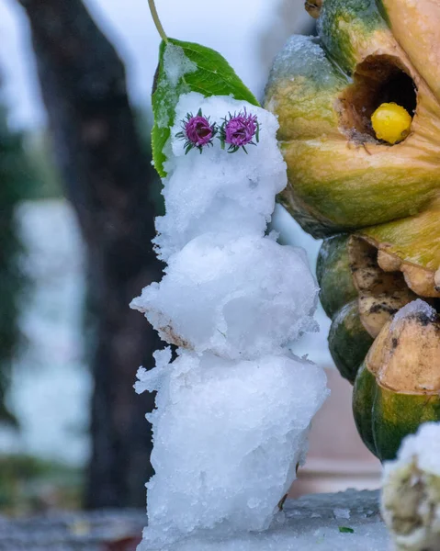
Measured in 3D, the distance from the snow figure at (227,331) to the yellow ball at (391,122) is six inches.
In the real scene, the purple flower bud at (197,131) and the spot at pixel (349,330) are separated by six inches, point to point.
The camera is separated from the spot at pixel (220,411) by twenty-six inches.
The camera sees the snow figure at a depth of twenty-six inches.
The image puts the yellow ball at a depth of twenty-eight inches.
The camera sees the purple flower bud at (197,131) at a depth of twenty-seven inches.
